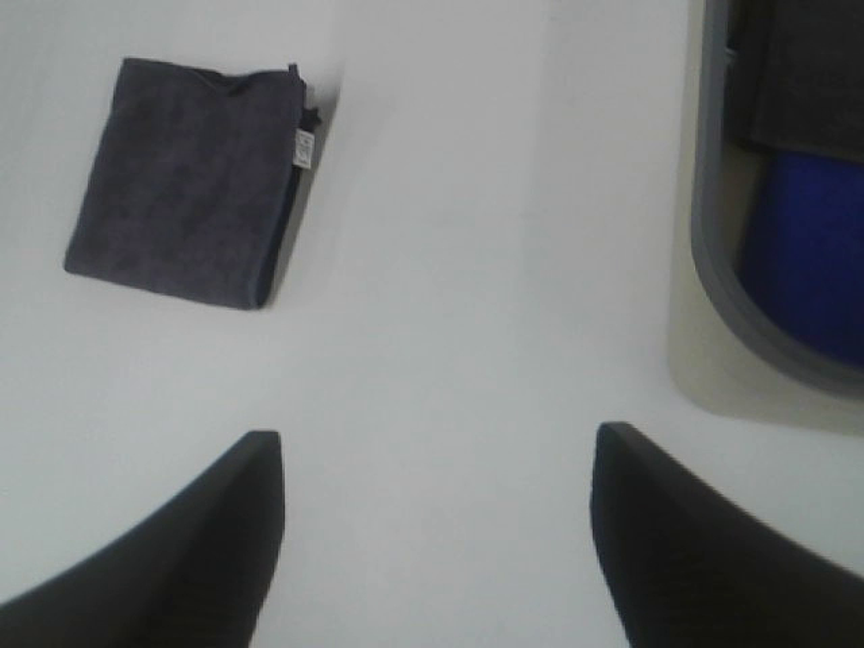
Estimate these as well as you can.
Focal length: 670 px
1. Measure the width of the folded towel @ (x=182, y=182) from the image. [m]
0.154m.
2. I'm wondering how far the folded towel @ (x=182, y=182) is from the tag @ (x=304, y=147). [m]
0.090m.
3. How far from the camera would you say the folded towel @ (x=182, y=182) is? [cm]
47.5cm.
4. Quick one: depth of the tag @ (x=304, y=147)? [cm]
46.7cm.
